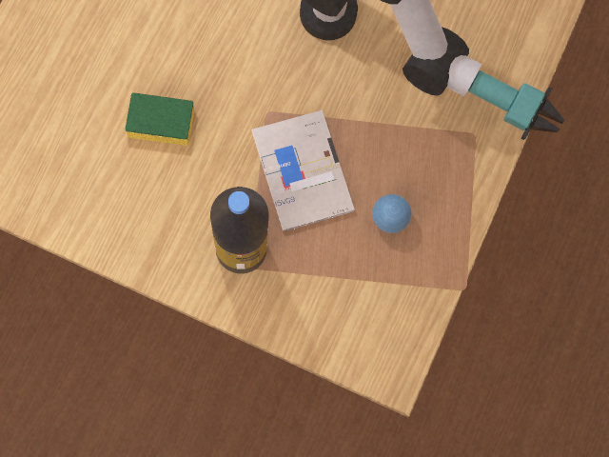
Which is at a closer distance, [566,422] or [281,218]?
[281,218]

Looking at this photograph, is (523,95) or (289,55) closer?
(523,95)

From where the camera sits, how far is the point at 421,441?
2383 mm

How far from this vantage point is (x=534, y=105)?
174.2cm

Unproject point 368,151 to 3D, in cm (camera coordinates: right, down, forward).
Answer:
(11.3, -13.5, 186.6)

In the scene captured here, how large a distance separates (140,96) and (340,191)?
1.254 feet

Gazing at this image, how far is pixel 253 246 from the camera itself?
162.1 cm

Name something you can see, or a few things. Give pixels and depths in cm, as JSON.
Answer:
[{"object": "ball", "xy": [391, 213], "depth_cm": 177.3}, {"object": "book", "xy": [303, 170], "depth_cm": 183.8}]

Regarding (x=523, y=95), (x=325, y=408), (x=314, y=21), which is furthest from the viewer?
(x=325, y=408)

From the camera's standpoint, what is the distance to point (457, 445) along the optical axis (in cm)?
238.4

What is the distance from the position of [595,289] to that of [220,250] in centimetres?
114.4

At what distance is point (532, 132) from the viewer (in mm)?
2569

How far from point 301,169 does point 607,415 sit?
41.26 inches

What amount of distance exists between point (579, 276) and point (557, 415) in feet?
1.08

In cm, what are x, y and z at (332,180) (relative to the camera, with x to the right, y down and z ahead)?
(4.9, -8.3, 183.6)

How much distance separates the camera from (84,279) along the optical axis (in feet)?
7.98

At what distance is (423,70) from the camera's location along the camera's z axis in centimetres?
172.7

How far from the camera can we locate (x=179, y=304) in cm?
178.7
